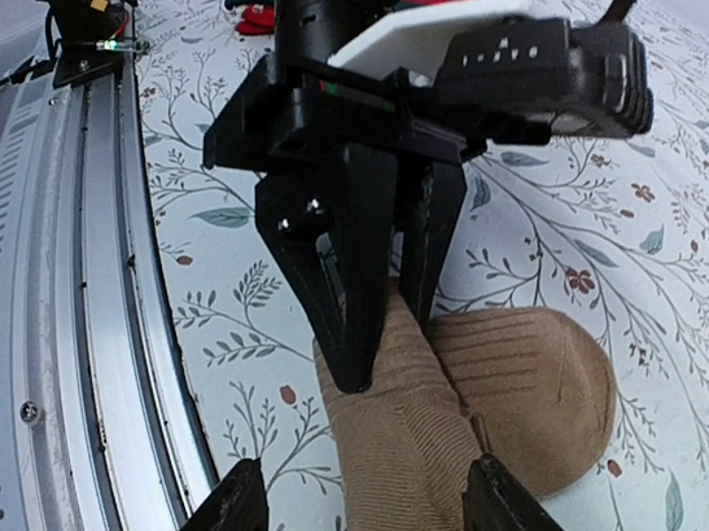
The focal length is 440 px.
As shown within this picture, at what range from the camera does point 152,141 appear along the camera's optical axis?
265mm

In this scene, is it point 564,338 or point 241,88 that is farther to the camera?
point 564,338

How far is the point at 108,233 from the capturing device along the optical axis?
0.219 meters

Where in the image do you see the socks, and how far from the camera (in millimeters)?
[528, 384], 152 millimeters

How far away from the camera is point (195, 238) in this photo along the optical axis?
0.706 feet

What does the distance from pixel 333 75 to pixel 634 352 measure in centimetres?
17.5

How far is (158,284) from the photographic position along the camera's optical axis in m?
0.200

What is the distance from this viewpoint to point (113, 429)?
0.513ft

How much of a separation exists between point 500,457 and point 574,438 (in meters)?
0.029

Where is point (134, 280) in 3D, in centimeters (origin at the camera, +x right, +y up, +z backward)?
(-10.9, -0.8, -20.1)

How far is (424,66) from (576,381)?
12.4cm

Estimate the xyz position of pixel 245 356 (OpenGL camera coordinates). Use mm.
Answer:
(-45, -38, -178)

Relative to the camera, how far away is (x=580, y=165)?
0.813 feet

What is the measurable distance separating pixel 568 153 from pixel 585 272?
0.095 meters

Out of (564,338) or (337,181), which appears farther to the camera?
(564,338)

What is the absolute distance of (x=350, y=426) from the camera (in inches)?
5.34

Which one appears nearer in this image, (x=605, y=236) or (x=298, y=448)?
(x=298, y=448)

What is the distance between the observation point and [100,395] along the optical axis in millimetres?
165
